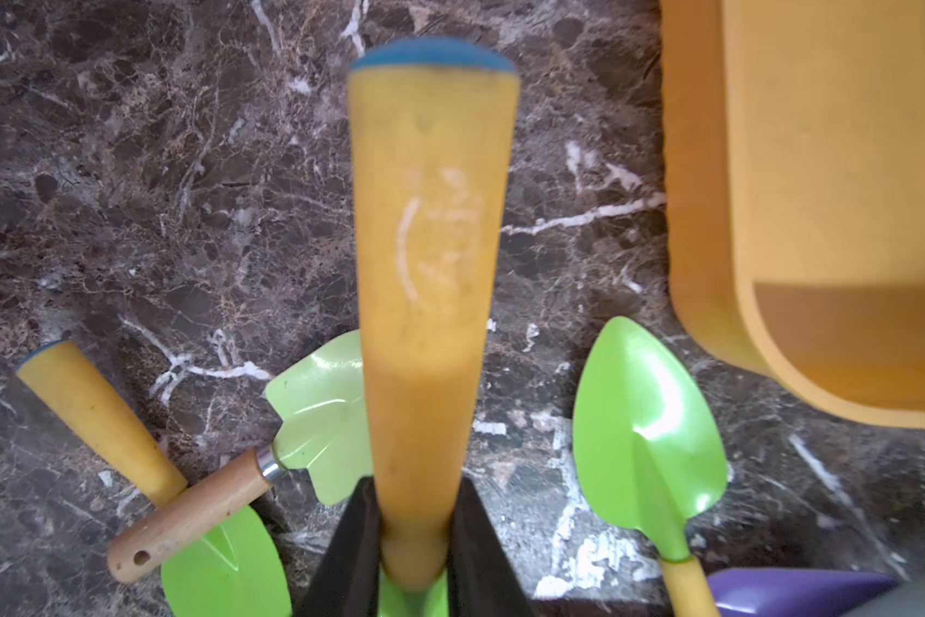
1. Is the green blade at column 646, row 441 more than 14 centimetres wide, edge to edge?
no
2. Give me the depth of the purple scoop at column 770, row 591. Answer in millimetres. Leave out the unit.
176
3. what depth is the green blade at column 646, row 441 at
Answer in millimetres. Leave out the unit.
191
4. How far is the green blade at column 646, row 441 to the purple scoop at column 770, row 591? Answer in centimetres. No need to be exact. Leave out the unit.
8
